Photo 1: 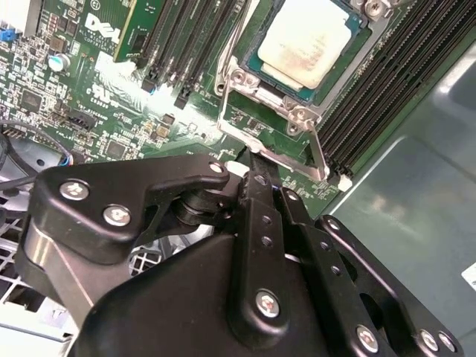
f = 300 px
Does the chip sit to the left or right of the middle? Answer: left
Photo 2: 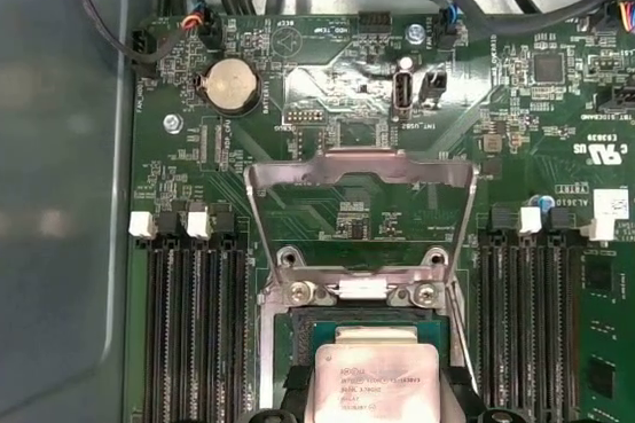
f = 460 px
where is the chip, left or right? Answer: right
